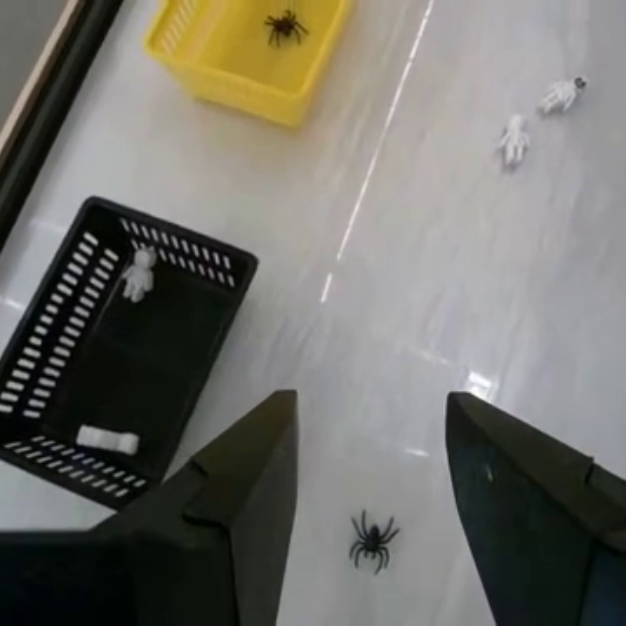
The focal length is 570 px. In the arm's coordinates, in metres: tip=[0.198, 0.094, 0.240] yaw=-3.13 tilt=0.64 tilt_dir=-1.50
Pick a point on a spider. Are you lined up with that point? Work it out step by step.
Spider: pixel (369, 539)
Spot straight below the gripper: (360, 464)
Error right in the picture ≈ 0.004 m
Error up in the picture ≈ -0.044 m
Picture right, in the arm's axes = (cos(yaw), sin(yaw)) = (cos(-3.13), sin(-3.13)) = (-1.000, -0.012)
Picture up, in the arm's axes = (-sin(yaw), cos(yaw)) = (0.012, -1.000)
Move = error right × picture right + error up × picture up = 0.004 × (-1.000, -0.012) + (-0.044) × (0.012, -1.000) = (-0.005, 0.044) m
Goal = tip + move = (0.198, 0.094) + (-0.005, 0.044) = (0.193, 0.138) m
Distance to move = √((-0.005)² + 0.044²) = 0.044 m
Lined up (within 0.02 m)? 0.044 ≥ 0.02, so no
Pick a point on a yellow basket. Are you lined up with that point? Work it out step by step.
Yellow basket: pixel (258, 51)
Spot straight below the gripper: (360, 464)
Error right in the picture ≈ -0.070 m
Error up in the picture ≈ 0.297 m
Picture right, in the arm's axes = (cos(yaw), sin(yaw)) = (cos(-3.13), sin(-3.13)) = (-1.000, -0.012)
Picture up, in the arm's axes = (-sin(yaw), cos(yaw)) = (0.012, -1.000)
Move = error right × picture right + error up × picture up = -0.070 × (-1.000, -0.012) + 0.297 × (0.012, -1.000) = (0.074, -0.296) m
Goal = tip + move = (0.198, 0.094) + (0.074, -0.296) = (0.272, -0.202) m
Distance to move = √(0.074² + (-0.296)²) = 0.305 m
Lined up (within 0.02 m)? 0.305 ≥ 0.02, so no
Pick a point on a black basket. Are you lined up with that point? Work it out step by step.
Black basket: pixel (110, 348)
Spot straight below the gripper: (360, 464)
Error right in the picture ≈ -0.159 m
Error up in the picture ≈ 0.073 m
Picture right, in the arm's axes = (cos(yaw), sin(yaw)) = (cos(-3.13), sin(-3.13)) = (-1.000, -0.012)
Picture up, in the arm's axes = (-sin(yaw), cos(yaw)) = (0.012, -1.000)
Move = error right × picture right + error up × picture up = -0.159 × (-1.000, -0.012) + 0.073 × (0.012, -1.000) = (0.160, -0.071) m
Goal = tip + move = (0.198, 0.094) + (0.160, -0.071) = (0.358, 0.023) m
Distance to move = √(0.160² + (-0.071)²) = 0.175 m
Lined up (within 0.02 m)? 0.175 ≥ 0.02, so no
